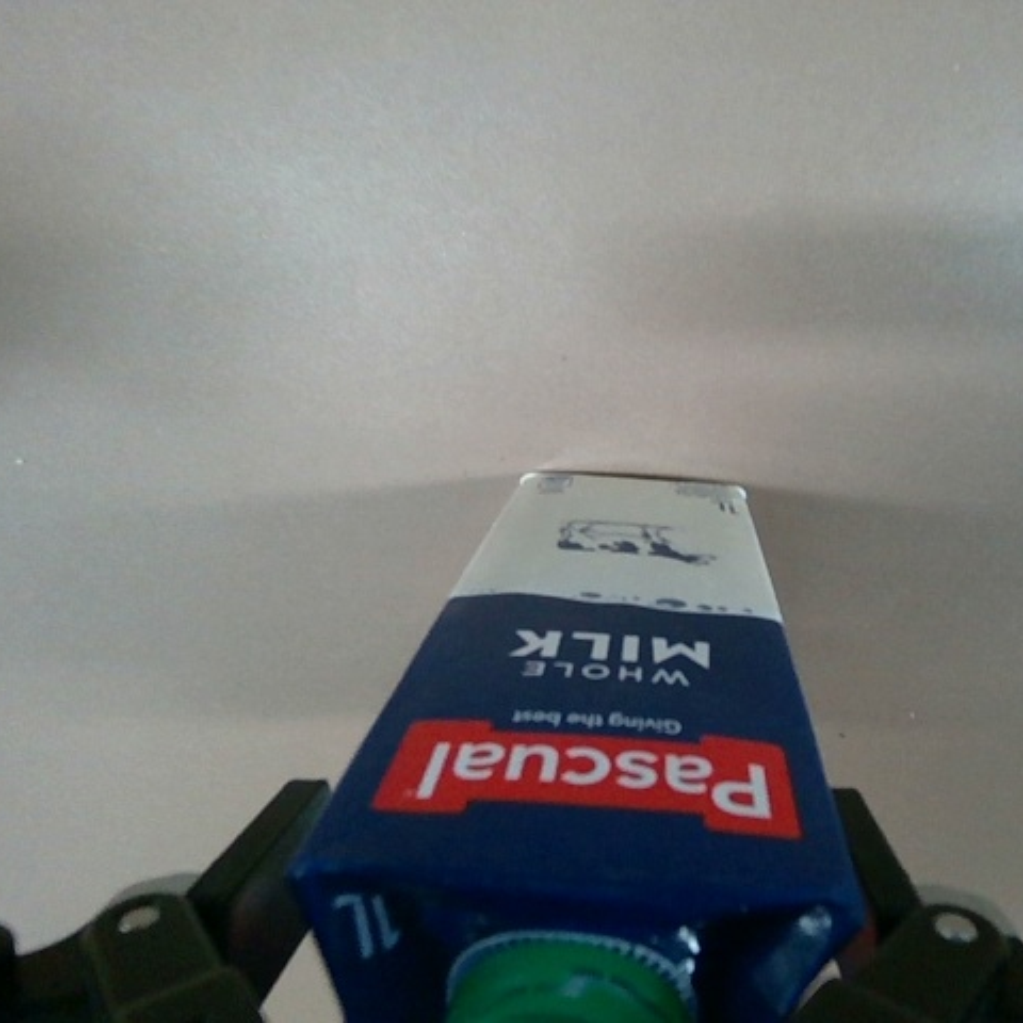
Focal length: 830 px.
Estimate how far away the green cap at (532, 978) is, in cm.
10.4
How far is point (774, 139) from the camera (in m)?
0.242
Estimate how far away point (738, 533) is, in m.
0.231
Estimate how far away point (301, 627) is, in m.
0.297
